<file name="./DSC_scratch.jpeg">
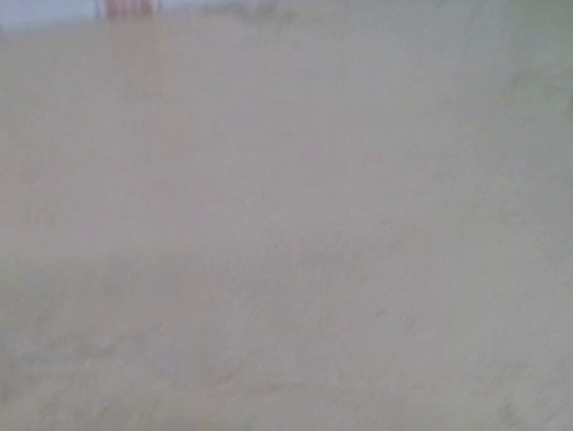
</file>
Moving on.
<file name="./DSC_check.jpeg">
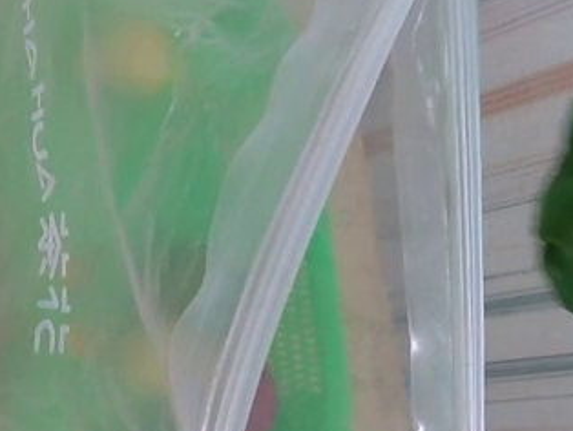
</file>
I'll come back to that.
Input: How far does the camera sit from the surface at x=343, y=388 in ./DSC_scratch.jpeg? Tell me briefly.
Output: It's about 23.0 centimeters away.
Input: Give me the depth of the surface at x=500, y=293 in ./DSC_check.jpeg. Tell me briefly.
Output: It's roughly 82.4 centimeters from the lens.
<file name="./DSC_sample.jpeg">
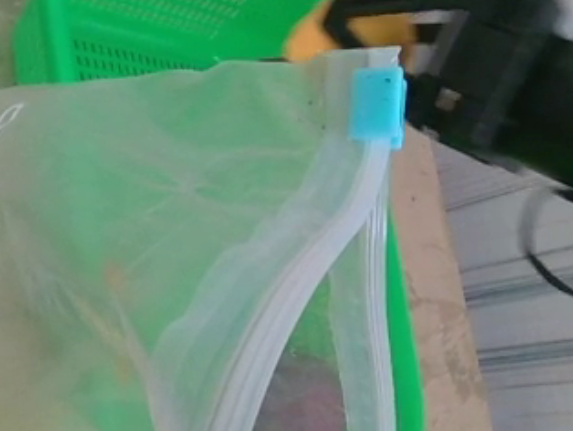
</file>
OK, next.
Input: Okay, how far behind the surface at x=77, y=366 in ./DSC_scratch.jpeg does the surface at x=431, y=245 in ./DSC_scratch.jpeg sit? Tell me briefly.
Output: by 4.1 centimeters
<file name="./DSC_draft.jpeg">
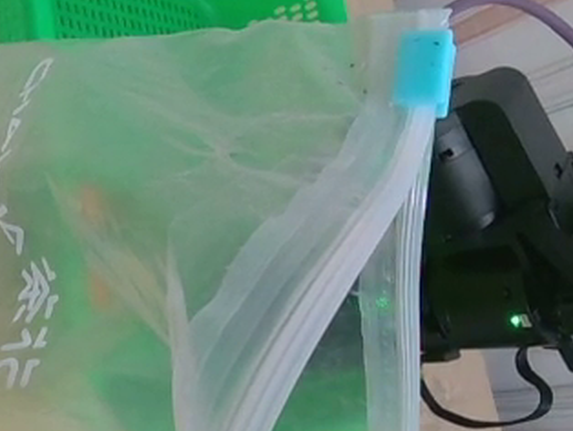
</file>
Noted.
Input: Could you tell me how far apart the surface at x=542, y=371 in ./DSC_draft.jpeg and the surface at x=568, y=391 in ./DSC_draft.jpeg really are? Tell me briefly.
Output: Just about 3.2 centimeters.
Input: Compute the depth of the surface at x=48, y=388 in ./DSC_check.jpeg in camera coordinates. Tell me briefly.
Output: I'd say 41.1 centimeters.
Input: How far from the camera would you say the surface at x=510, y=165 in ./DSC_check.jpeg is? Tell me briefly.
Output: The surface at x=510, y=165 in ./DSC_check.jpeg sits about 83.1 centimeters away.
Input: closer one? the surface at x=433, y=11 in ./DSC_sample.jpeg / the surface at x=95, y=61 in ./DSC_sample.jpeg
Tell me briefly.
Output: That would be the surface at x=433, y=11 in ./DSC_sample.jpeg.
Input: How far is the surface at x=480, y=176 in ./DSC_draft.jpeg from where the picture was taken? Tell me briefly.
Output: 30.8 centimeters or so.
